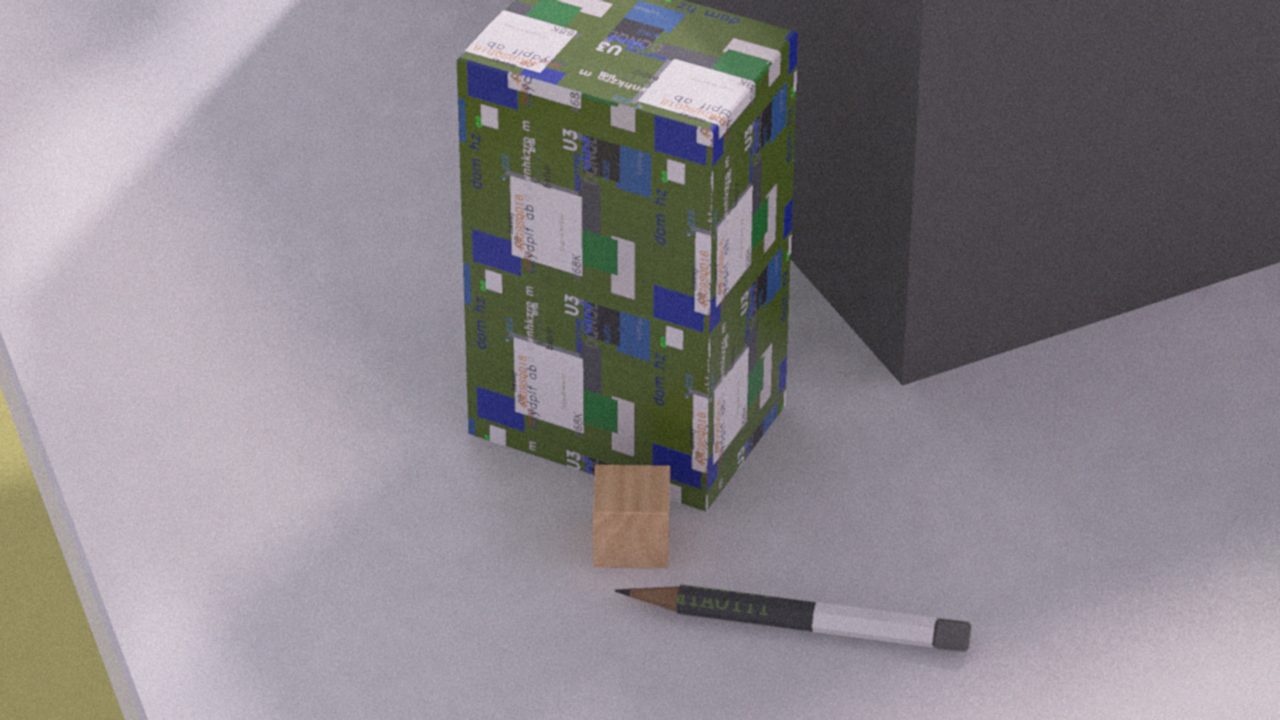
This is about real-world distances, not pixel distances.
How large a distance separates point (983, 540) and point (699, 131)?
0.186m

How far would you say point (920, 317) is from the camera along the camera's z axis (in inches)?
55.11

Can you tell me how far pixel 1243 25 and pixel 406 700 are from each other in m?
0.377

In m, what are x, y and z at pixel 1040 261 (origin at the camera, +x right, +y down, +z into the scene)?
(0.141, -0.035, 1.412)

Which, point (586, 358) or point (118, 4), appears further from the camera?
point (118, 4)

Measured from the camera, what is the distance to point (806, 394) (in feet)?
4.632

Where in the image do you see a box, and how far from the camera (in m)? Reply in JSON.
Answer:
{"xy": [627, 234], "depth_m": 1.304}

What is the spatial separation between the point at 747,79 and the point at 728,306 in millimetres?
81

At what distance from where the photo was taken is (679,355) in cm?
132.5

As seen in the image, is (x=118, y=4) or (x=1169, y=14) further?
(x=118, y=4)

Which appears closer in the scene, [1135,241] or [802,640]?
[802,640]

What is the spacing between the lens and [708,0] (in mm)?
1473

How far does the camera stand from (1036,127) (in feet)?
4.502

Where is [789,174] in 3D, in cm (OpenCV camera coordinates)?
(5.0, -6.2, 134.0)

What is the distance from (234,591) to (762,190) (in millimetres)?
220

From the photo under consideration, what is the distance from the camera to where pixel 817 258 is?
1451 millimetres

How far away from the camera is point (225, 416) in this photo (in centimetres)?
140.2

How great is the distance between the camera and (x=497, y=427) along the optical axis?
54.51 inches
